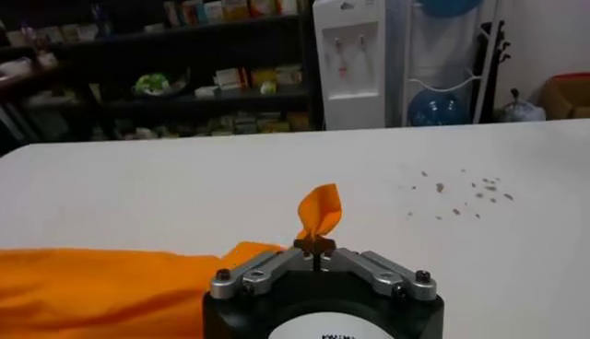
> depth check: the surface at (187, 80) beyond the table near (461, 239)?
Yes.
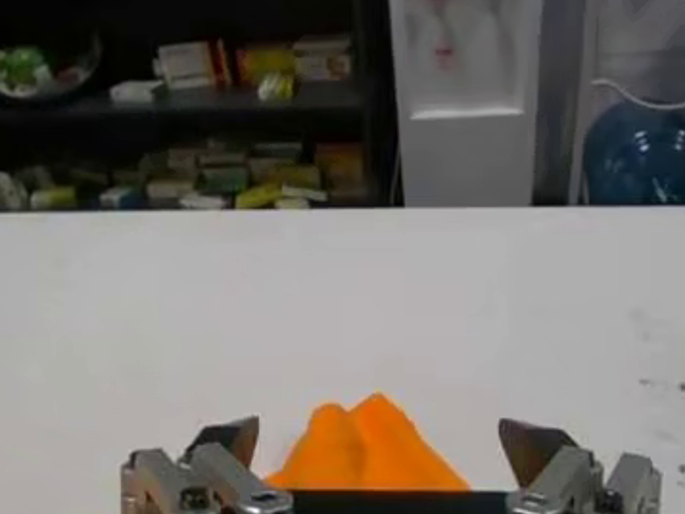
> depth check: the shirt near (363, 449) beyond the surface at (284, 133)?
No.
